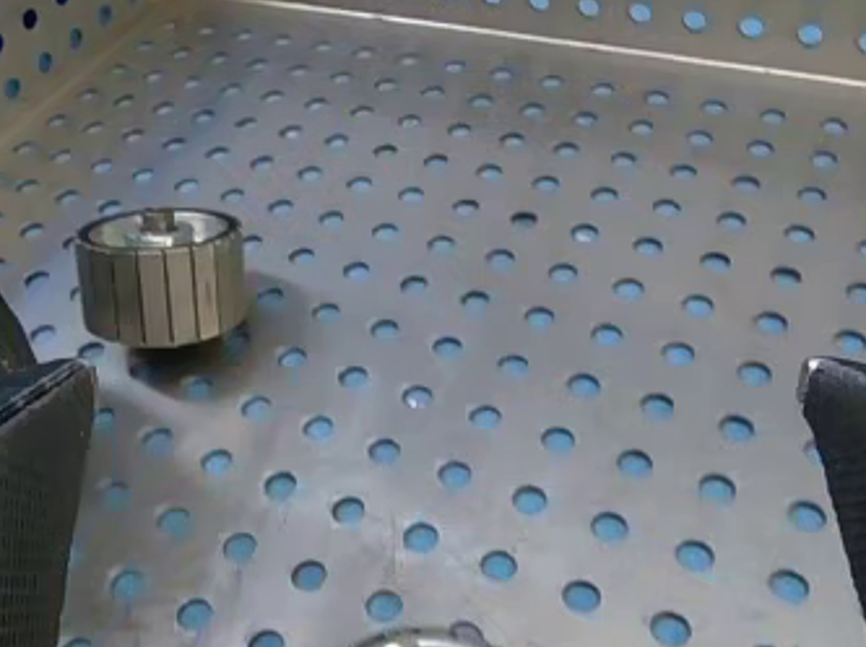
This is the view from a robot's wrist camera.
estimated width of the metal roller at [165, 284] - 0.033 m
